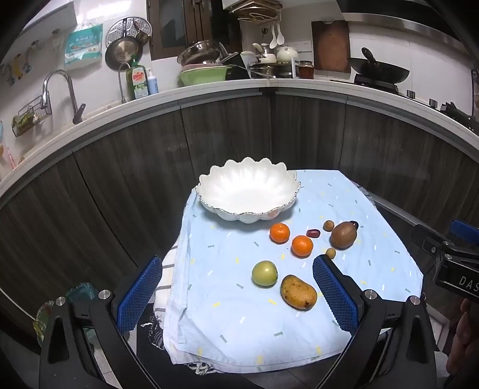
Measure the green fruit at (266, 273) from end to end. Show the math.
Actual size ≈ 4.6 cm
Edges: (251, 273), (277, 273)
Size in pixels = 277 − 251 = 26 px
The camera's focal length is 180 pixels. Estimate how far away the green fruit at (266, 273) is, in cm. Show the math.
Depth = focal length × actual size ÷ size in pixels = 180 × 4.6 ÷ 26 = 31.8 cm
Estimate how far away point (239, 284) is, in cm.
32.7
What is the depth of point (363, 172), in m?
0.57
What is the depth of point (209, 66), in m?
0.78
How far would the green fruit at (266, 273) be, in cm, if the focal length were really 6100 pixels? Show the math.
Depth = focal length × actual size ÷ size in pixels = 6100 × 4.6 ÷ 26 = 1079.2 cm
